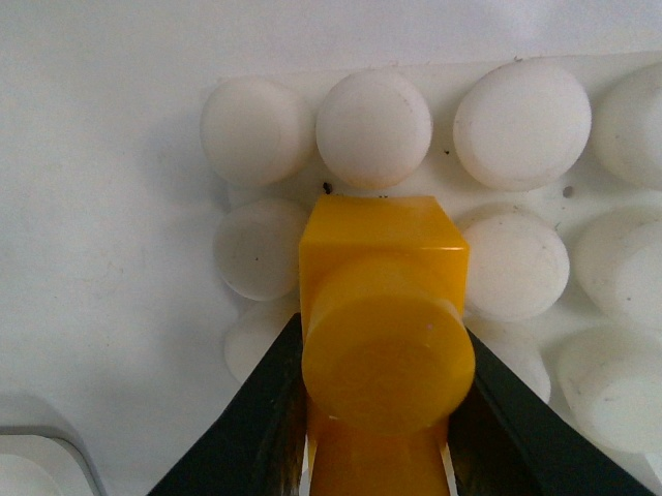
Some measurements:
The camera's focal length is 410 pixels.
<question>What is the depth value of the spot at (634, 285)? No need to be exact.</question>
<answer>Around 9 centimetres.</answer>
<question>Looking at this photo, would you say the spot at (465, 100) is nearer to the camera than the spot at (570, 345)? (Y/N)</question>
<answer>Y</answer>
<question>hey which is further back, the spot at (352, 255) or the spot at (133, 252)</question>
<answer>The spot at (133, 252), it's more distant.</answer>
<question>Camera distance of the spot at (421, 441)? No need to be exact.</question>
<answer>The depth is 8 centimetres.</answer>
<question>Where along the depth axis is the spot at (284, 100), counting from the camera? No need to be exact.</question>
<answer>Roughly 9 centimetres from the viewpoint.</answer>
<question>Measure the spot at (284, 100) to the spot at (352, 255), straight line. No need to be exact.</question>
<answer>It's about 4 centimetres.</answer>
